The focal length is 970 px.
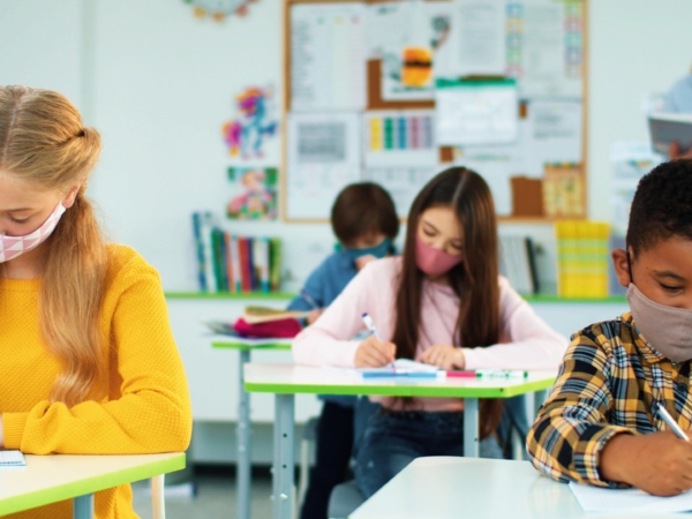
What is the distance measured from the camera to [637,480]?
3.74ft

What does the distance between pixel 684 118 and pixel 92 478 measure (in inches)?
81.7

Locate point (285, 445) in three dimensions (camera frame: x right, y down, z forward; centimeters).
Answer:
(-15, 45, 235)

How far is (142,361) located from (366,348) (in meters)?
0.98

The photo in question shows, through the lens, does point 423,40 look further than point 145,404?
Yes

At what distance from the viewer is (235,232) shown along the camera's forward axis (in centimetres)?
489

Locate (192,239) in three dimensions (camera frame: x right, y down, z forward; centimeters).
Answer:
(-78, -10, 489)

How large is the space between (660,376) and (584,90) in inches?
135

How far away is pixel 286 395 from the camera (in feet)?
7.48

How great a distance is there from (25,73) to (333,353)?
3.04 m

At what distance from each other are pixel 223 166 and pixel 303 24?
814mm

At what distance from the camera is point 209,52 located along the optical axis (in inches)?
193

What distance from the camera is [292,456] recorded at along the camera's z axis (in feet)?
7.75

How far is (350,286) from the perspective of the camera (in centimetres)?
278

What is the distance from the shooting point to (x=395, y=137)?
15.6ft

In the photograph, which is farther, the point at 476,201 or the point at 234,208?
the point at 234,208

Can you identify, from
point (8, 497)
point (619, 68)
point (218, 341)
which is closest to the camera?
point (8, 497)

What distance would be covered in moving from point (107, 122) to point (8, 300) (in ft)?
11.5

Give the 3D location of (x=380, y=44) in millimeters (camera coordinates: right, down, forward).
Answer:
(167, -1059, 4778)

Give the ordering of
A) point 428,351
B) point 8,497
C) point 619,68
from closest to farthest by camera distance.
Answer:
point 8,497, point 428,351, point 619,68

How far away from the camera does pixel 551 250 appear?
467 centimetres

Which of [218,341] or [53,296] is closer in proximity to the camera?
[53,296]

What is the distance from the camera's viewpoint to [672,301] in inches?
53.8
